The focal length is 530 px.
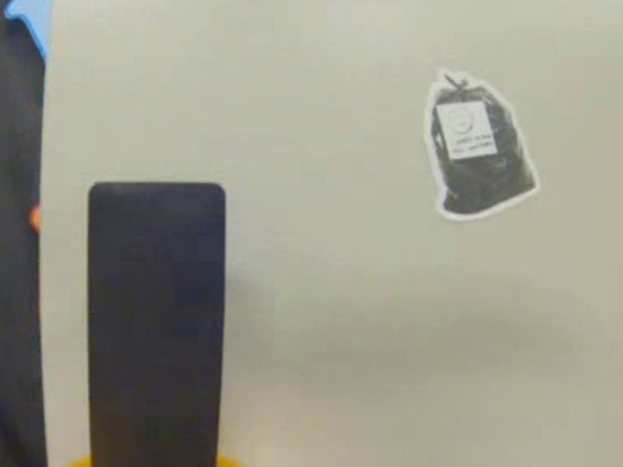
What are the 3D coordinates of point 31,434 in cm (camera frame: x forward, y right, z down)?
(74.9, -47.2, 40.8)

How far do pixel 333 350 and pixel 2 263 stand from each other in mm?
808

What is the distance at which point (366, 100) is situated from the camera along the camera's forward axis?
0.163 meters

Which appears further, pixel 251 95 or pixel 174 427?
pixel 251 95

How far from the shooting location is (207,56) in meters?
0.158

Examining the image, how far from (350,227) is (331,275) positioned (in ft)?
0.058

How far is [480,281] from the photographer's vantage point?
16.6 cm

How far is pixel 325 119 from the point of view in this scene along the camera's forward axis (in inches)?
6.35

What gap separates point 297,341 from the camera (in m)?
0.160

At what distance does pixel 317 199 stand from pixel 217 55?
0.203 ft

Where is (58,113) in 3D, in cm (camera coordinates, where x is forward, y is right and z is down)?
(15.4, -8.2, -4.7)

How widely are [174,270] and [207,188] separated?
0.023m

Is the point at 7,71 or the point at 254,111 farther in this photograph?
the point at 7,71

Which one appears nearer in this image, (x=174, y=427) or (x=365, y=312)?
(x=174, y=427)

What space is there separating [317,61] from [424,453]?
0.498ft

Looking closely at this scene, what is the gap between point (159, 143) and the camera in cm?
15.6

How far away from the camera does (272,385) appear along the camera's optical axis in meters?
0.159

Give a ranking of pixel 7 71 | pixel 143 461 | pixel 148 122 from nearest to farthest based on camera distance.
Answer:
pixel 143 461, pixel 148 122, pixel 7 71

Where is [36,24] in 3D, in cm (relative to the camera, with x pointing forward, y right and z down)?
(80.6, -48.5, -46.5)

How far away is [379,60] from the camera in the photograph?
0.538ft

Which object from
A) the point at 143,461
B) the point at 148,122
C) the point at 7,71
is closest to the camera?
the point at 143,461

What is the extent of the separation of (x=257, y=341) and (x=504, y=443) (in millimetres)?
104

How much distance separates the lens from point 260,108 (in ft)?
0.523
